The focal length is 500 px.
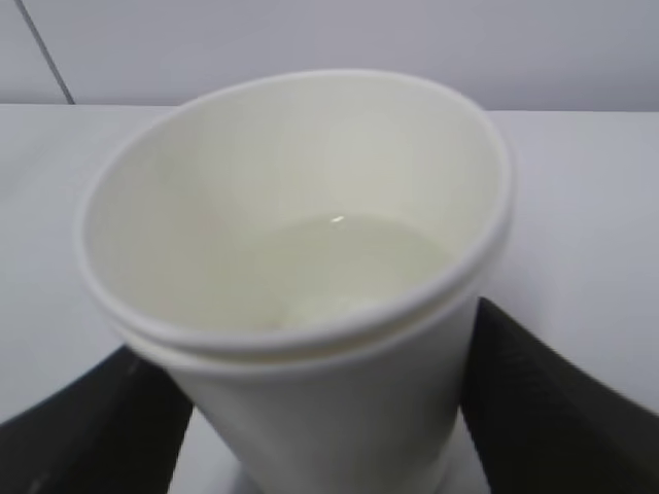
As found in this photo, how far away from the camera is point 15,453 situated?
6.5 cm

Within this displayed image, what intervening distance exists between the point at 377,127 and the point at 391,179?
1.4 centimetres

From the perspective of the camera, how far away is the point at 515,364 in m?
0.088

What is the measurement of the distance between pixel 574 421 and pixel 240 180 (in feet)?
0.273

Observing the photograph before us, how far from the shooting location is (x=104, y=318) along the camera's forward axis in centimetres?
20.1

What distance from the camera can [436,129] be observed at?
0.346ft

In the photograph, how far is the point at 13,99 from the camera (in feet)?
1.440

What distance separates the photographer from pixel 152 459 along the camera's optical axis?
0.092 metres

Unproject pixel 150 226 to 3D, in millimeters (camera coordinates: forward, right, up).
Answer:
(102, -37, 0)

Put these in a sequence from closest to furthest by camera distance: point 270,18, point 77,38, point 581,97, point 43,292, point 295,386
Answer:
point 295,386, point 43,292, point 581,97, point 270,18, point 77,38

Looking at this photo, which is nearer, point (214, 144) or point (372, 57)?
point (214, 144)

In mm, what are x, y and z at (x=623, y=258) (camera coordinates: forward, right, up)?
(171, 98, -10)

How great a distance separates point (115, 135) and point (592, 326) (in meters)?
0.299

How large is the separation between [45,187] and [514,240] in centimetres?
26.1

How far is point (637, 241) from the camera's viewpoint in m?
0.176

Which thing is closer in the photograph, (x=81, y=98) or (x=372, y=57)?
(x=372, y=57)

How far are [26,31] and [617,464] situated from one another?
17.66 inches

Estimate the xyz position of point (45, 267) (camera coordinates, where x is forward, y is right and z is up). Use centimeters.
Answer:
(23.7, -13.3, -1.8)

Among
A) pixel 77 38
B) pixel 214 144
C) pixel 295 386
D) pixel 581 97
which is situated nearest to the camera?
pixel 295 386

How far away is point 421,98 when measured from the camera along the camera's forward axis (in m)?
0.104

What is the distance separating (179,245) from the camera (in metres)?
0.110

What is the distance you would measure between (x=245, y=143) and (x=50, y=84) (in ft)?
1.214

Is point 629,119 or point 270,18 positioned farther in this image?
point 270,18
